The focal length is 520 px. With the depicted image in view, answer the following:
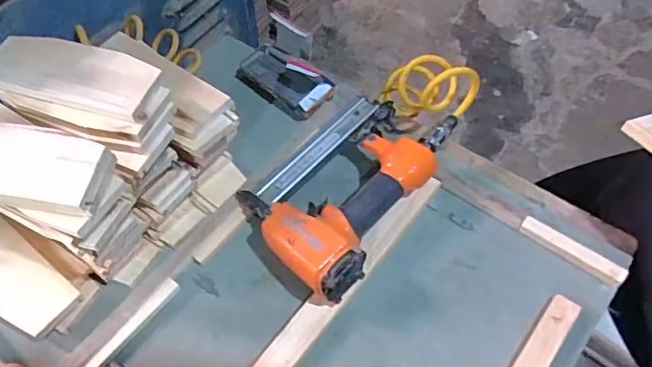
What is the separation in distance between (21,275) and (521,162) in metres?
1.05

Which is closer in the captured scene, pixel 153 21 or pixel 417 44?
pixel 153 21

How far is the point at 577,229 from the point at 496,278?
11.1 centimetres

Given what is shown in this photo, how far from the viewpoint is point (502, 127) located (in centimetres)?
129.5

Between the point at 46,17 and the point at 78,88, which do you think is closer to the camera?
the point at 78,88

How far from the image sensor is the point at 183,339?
0.53 meters

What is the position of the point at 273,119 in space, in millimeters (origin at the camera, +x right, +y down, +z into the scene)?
(-72, -88, 705)

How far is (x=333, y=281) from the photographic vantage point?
0.51 metres

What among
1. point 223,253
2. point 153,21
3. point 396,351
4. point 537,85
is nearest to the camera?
point 396,351

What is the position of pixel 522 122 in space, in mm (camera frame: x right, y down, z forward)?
(473, -147, 1306)

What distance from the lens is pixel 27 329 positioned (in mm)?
513

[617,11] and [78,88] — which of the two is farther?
[617,11]

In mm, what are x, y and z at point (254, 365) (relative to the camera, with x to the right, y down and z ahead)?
(-73, 184, 521)

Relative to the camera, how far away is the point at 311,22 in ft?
4.67

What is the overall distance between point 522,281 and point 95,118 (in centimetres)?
46.6

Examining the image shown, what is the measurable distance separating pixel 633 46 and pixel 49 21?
1.39 meters

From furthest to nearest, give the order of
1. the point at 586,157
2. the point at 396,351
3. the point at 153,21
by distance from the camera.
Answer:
the point at 586,157 → the point at 153,21 → the point at 396,351

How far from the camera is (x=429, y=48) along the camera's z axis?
4.747 feet

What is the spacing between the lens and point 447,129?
613 millimetres

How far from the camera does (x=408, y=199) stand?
59.1cm

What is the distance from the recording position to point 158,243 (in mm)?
586

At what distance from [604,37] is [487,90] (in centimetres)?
36.2

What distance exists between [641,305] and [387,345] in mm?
295
